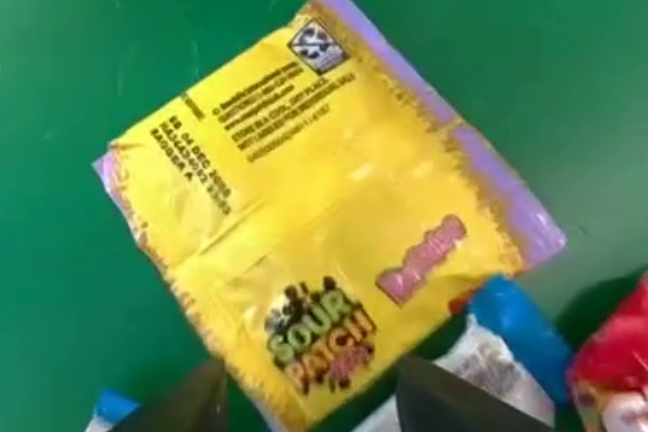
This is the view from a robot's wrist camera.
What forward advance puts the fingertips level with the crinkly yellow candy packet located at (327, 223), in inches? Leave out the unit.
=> 0.8
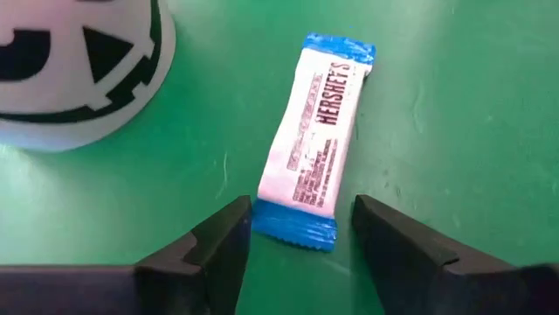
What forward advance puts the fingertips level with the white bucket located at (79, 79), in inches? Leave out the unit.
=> 0.4
